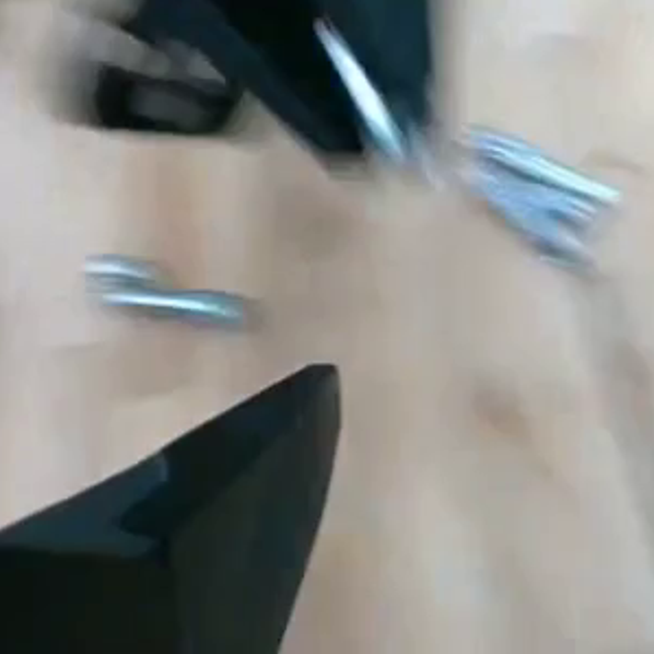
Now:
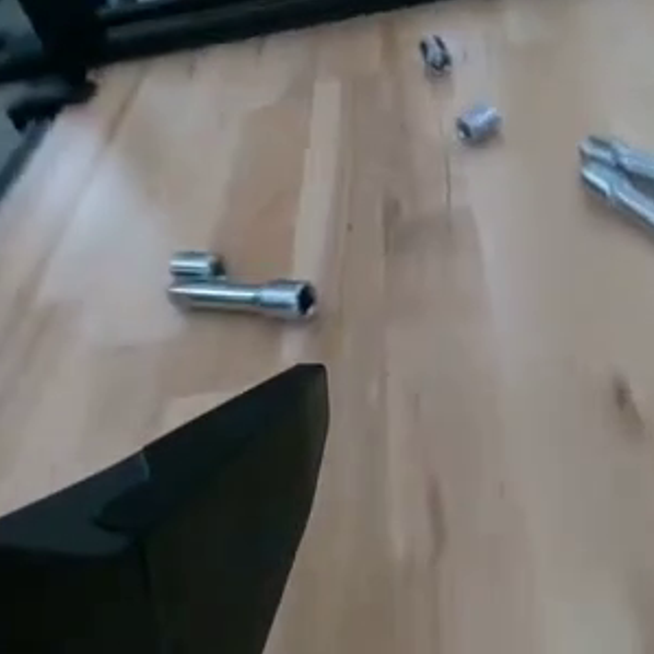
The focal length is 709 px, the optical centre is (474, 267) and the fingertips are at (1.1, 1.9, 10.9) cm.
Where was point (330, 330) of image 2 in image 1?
[250, 339]
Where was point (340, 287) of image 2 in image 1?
[256, 295]
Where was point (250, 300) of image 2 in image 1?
[178, 308]
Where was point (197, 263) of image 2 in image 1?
[121, 273]
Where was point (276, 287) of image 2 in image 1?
[198, 296]
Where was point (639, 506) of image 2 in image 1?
[513, 499]
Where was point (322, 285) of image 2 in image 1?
[241, 294]
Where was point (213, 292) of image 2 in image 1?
[141, 299]
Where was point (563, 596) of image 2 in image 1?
[455, 595]
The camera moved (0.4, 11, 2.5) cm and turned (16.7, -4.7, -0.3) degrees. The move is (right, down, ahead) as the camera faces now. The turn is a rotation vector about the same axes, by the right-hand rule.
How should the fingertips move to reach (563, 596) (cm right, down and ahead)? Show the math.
Match in image 1: (455, 595)
Lens distortion: small
Without the rotation = (455, 595) rotated by (-16.7, 4.7, 0.3) degrees = (513, 896)
Disparity in y = 896 - 596 = 300 px
Pixels from centre = 896 - 267 = 629 px
Depth = (focal length × move down - pixels from centre × move ahead) / disparity = (709 × 11 - 629 × 2.5) / 300 = (7799 - 1572.5) / 300 = 6226.5 / 300 = 20.8 cm
Right of the camera = (x - centre x) × depth / focal length = (563 - 474) × 20.8 / 709 = 2.6 cm
Down from the camera = (y - centre y) × depth / focal length = (596 - 267) × 20.8 / 709 = 9.7 cm
From the fingertips = (right, down, depth) - fingertips = (2.6, 9.7, 20.8) - (1.1, 1.9, 10.9) = (1.5, 7.8, 9.9) cm
Between the fingers? no
